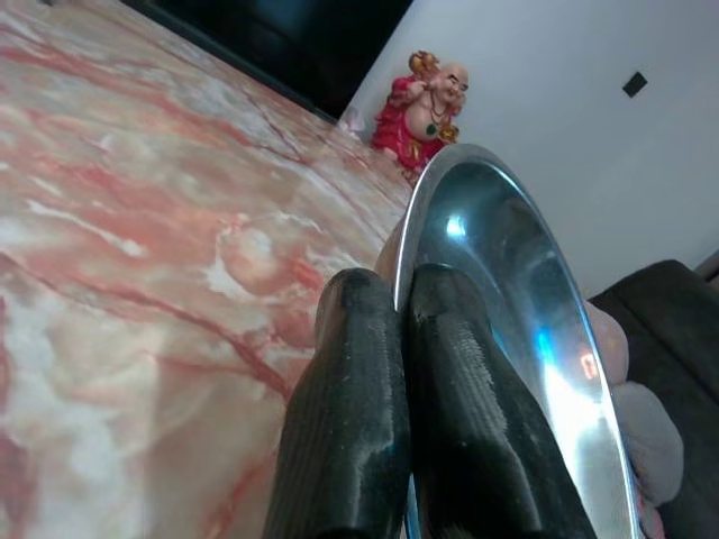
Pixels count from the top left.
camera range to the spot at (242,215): 42.3 cm.
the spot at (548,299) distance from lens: 22.4 cm.
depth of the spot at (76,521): 17.0 cm.
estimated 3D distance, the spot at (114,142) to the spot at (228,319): 21.2 cm.
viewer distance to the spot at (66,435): 19.1 cm.
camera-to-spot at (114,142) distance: 39.1 cm.
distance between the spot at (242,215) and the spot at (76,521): 29.2 cm.
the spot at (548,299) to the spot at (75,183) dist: 31.8 cm.
